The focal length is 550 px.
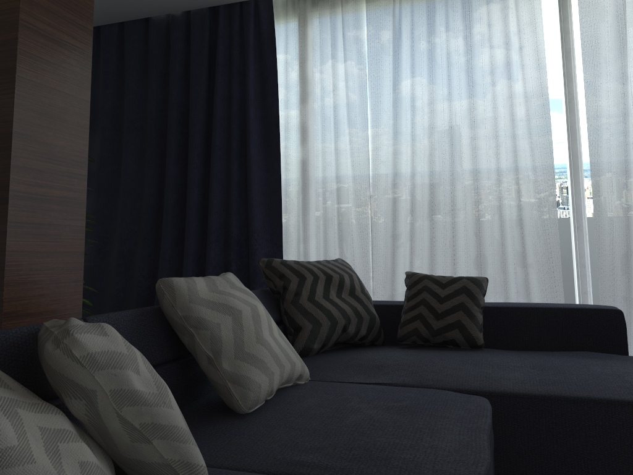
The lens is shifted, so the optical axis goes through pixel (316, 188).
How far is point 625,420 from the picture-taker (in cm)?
169

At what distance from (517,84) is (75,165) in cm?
257

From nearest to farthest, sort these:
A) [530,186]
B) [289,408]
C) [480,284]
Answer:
1. [289,408]
2. [480,284]
3. [530,186]

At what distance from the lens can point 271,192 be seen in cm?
371

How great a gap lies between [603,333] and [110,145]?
3457 millimetres

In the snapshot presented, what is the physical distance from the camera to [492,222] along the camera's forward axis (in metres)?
3.32

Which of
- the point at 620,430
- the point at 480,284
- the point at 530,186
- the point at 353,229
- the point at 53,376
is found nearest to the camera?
the point at 53,376

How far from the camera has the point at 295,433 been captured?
1353 millimetres

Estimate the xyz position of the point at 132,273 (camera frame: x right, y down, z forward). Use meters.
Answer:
(-1.34, 0.62, 3.97)

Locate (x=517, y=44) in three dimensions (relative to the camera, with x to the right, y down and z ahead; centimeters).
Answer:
(124, -88, 335)

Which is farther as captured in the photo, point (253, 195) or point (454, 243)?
point (253, 195)

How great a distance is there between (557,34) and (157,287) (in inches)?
115

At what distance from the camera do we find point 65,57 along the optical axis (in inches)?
103

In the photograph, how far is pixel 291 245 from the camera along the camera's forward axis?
3691 millimetres

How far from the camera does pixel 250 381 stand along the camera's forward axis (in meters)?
1.53

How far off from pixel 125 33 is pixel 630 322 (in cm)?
389

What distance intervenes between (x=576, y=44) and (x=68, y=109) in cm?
297

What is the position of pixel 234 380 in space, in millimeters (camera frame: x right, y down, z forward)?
(-227, 531, 1511)

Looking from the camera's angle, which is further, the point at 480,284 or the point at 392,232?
the point at 392,232

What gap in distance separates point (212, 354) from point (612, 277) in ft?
8.02

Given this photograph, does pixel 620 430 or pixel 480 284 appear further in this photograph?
pixel 480 284

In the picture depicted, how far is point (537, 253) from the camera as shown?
10.5 ft

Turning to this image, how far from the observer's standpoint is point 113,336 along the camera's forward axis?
1.01 meters
